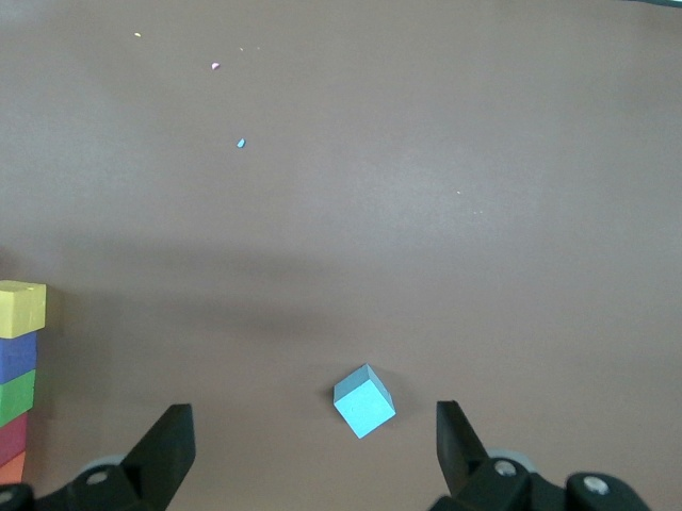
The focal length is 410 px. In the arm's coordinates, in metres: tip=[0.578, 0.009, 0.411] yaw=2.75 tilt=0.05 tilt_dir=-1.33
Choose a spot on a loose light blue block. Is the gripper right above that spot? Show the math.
Loose light blue block: at (364, 400)
Where the gripper would land: (342, 278)
Error right in the picture ≈ 0.027 m
Error up in the picture ≈ -0.152 m
Picture right, in the arm's axes = (cos(yaw), sin(yaw)) = (cos(2.75), sin(2.75)) = (-0.924, 0.382)
Picture up, in the arm's axes = (-sin(yaw), cos(yaw)) = (-0.382, -0.924)
Move = error right × picture right + error up × picture up = 0.027 × (-0.924, 0.382) + (-0.152) × (-0.382, -0.924) = (0.033, 0.151) m
New position = tip + move = (0.578, 0.009) + (0.033, 0.151) = (0.611, 0.160) m
Length of the move = √(0.033² + 0.151²) = 0.155 m
Lined up (within 0.02 m)? 0.155 ≥ 0.02, so no
